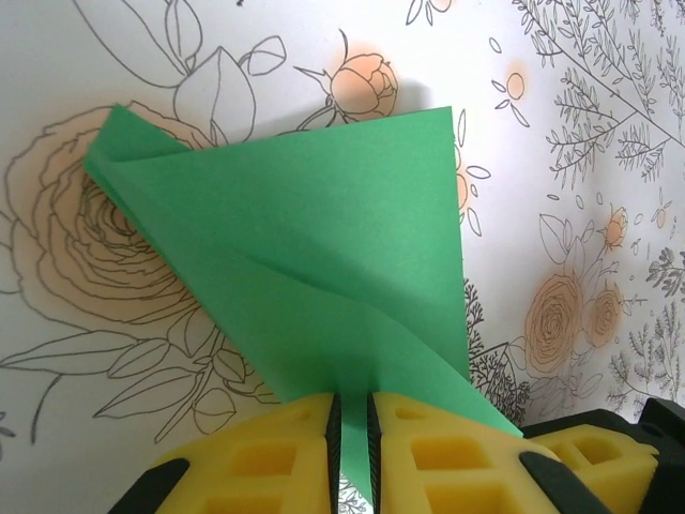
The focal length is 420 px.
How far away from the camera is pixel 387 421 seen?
0.075m

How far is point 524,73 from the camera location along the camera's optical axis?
0.130 m

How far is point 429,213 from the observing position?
0.347ft

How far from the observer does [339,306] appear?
3.43 inches

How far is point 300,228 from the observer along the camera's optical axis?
87 mm

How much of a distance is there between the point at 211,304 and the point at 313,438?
0.102ft

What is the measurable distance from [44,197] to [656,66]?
0.229 metres

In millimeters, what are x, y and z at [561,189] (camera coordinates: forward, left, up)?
(150, -78, 25)

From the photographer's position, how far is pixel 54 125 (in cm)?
6.6

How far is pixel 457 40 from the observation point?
0.112 m

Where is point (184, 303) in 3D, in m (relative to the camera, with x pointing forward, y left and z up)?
(0.081, 0.031, -0.009)

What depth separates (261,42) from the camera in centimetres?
8.3

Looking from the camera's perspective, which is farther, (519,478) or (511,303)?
(511,303)

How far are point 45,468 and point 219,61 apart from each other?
0.079 m

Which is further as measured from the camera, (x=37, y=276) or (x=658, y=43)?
(x=658, y=43)

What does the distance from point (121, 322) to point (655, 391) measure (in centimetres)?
27.2

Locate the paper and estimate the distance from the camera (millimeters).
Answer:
(321, 246), 90 millimeters

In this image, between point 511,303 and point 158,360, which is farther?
point 511,303
